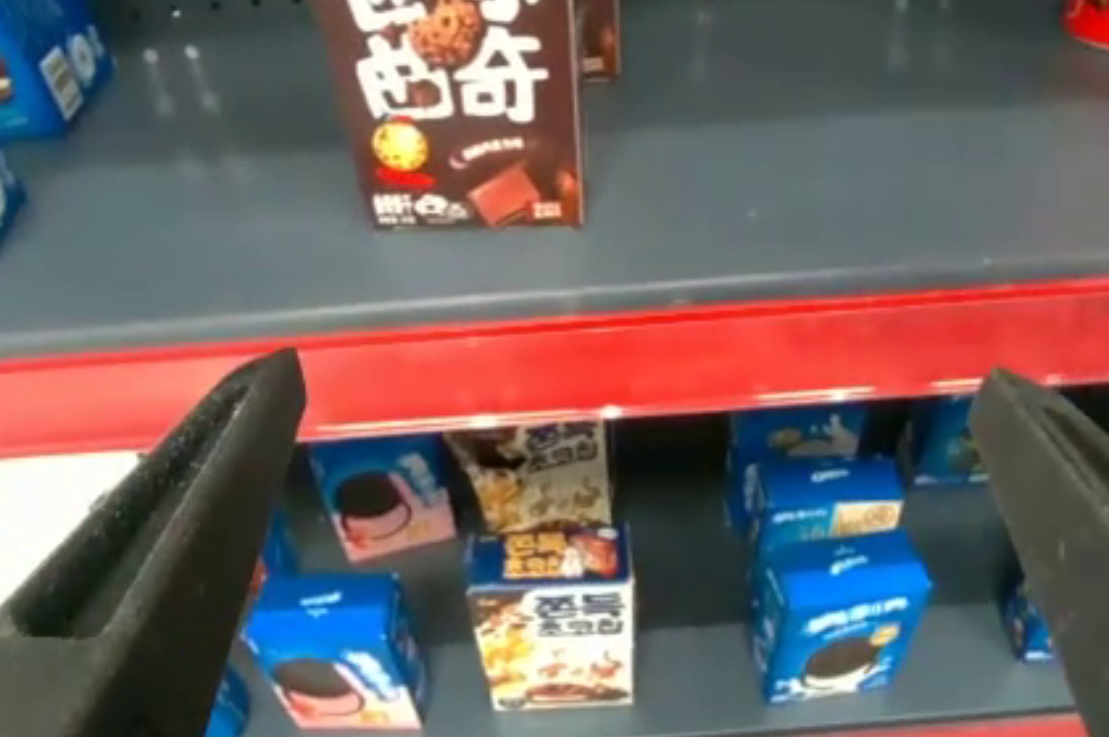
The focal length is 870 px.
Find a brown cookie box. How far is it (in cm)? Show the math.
Pixel: (449, 30)
Edges: (337, 91), (577, 87)
Apparent span = sqrt((577 - 337)^2 + (91 - 87)^2) = 240 px
Actual span ≈ 8.9 cm
Distance = focal length * actual span / apparent span = 870 * 8.9 / 240 = 32.3 cm
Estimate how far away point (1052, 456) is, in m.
0.103
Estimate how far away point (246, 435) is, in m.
0.106
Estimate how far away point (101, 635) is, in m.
0.077
